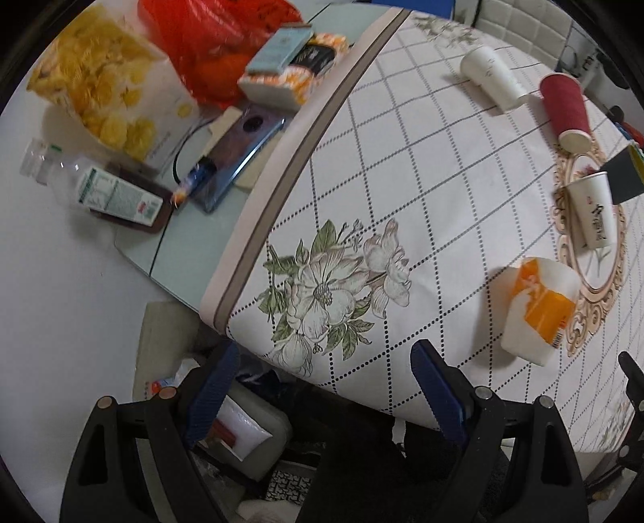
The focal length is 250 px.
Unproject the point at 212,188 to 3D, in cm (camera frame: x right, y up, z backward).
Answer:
(-14.4, 10.9, -28.4)

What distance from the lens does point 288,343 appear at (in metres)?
0.25

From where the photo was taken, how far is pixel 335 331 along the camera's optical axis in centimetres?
24.5

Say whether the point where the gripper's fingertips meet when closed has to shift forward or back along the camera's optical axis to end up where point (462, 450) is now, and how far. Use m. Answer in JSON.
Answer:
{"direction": "back", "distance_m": 0.083}

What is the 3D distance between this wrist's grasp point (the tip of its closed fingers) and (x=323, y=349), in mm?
122

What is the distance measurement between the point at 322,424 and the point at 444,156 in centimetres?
79.5

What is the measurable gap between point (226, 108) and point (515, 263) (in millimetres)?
444

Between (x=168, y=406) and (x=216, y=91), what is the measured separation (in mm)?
390

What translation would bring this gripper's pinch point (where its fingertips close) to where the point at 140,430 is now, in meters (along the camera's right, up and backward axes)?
(-0.063, -0.019, 0.077)

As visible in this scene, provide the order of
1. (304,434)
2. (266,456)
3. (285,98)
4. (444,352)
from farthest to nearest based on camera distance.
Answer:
(304,434)
(266,456)
(285,98)
(444,352)

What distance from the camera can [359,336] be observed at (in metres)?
0.24

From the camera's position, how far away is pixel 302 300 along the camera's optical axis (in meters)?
0.26

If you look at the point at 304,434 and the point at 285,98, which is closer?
the point at 285,98

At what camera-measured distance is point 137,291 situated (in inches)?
17.24

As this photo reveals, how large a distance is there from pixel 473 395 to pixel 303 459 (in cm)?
74.1

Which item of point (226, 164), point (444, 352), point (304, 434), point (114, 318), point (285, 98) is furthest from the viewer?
point (304, 434)

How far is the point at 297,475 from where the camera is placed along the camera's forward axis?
0.53 m

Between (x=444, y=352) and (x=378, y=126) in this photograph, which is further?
(x=378, y=126)

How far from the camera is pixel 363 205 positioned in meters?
0.25

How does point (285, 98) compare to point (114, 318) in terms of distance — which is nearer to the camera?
point (285, 98)

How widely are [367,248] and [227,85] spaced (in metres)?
0.31

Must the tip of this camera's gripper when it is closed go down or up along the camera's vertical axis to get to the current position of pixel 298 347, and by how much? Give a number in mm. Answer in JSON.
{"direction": "down", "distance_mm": 43}

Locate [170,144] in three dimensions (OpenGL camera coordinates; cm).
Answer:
(-24.5, 20.6, -29.8)

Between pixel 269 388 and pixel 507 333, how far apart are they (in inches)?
31.34

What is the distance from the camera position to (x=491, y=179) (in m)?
0.23

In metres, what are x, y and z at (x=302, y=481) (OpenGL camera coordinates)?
(-0.062, -0.589, -0.512)

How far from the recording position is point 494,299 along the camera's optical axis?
0.708 feet
